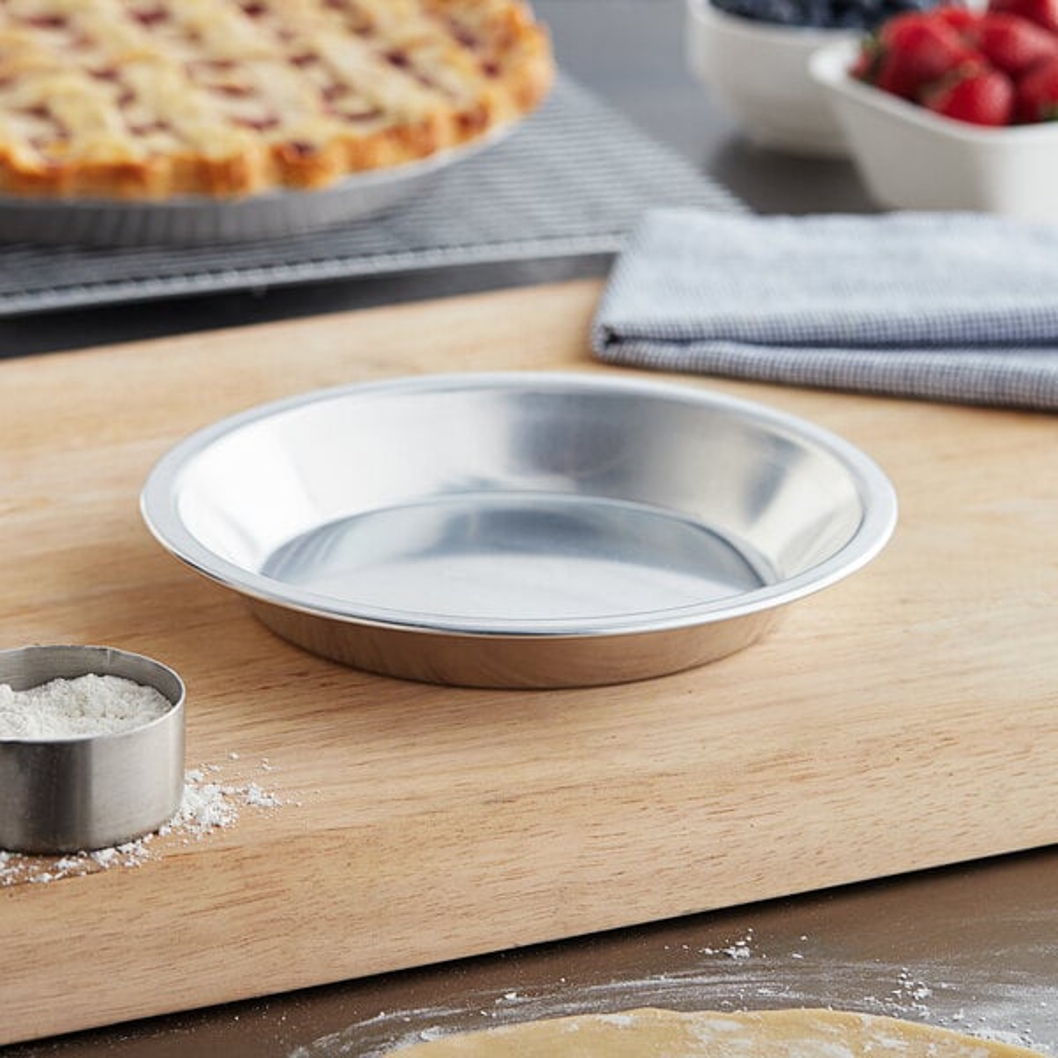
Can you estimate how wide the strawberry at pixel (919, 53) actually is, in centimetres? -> Approx. 3.1 cm.
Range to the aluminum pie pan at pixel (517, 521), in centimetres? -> Approx. 89.1 cm.
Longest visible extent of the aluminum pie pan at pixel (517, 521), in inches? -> Approx. 8.8 in.
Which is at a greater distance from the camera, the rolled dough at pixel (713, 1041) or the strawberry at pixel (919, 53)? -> The strawberry.
